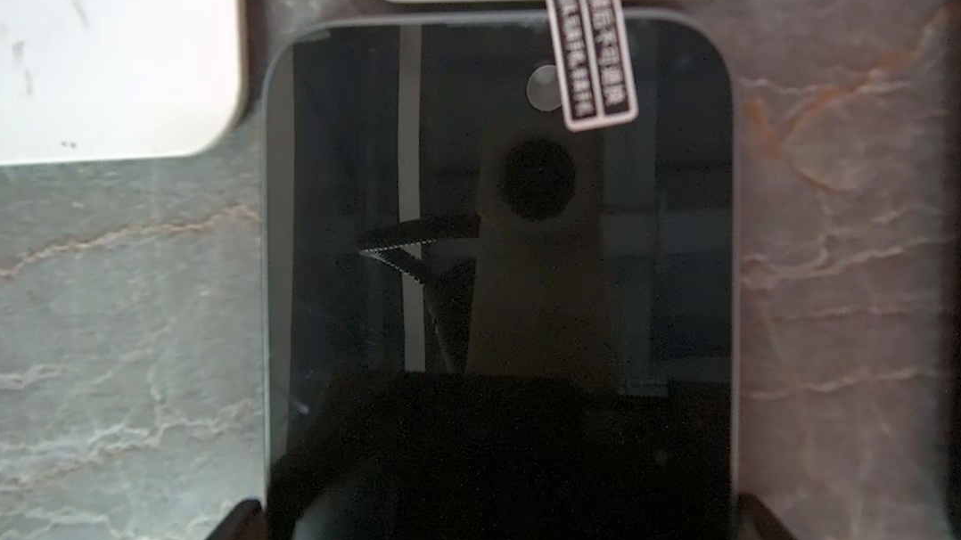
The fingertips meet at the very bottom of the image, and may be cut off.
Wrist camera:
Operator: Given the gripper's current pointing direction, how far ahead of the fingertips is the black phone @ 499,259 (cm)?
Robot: 1.4 cm.
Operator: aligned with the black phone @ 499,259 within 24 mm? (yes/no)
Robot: no
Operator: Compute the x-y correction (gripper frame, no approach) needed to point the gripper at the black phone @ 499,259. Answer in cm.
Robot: 0.3 cm right, then 3.9 cm up.
